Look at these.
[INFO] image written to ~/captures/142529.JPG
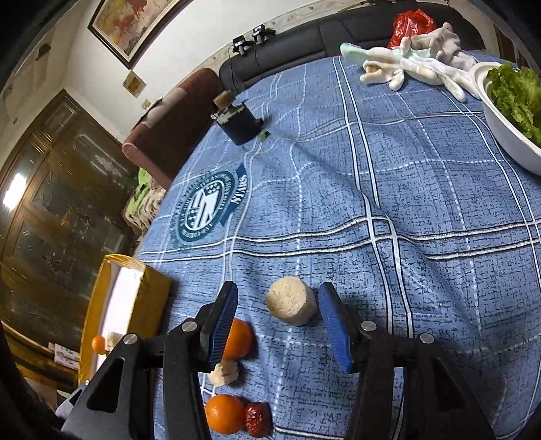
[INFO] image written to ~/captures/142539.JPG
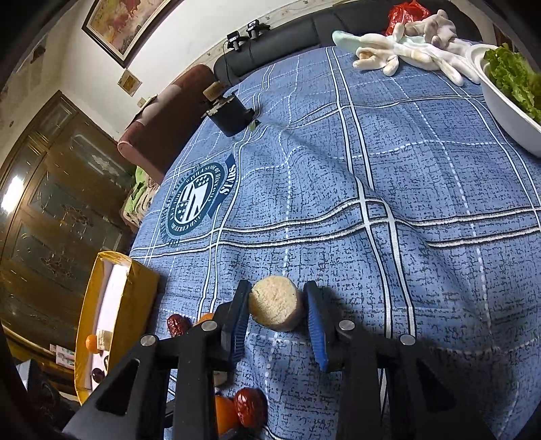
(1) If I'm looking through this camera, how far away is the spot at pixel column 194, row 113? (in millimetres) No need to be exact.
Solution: The range from the camera to the spot at pixel column 194, row 113 is 1222 millimeters.
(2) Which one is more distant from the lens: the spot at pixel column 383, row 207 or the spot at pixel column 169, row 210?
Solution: Between the spot at pixel column 383, row 207 and the spot at pixel column 169, row 210, the greater distance from the camera belongs to the spot at pixel column 169, row 210.
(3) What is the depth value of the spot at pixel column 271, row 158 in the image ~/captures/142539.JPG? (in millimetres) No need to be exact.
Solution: In camera coordinates, the spot at pixel column 271, row 158 in the image ~/captures/142539.JPG has a depth of 214 millimeters.
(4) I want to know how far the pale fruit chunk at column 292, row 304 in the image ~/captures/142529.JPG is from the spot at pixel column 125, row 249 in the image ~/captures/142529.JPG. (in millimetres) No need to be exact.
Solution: Measured in 3D, the distance from the pale fruit chunk at column 292, row 304 in the image ~/captures/142529.JPG to the spot at pixel column 125, row 249 in the image ~/captures/142529.JPG is 3223 millimeters.
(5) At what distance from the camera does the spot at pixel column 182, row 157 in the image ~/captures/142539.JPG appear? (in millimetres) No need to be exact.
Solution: Relative to the camera, the spot at pixel column 182, row 157 in the image ~/captures/142539.JPG sits at a depth of 366 millimeters.
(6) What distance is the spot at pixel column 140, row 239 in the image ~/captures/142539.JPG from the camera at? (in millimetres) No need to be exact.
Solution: Measured from the camera, the spot at pixel column 140, row 239 in the image ~/captures/142539.JPG is 312 millimeters away.
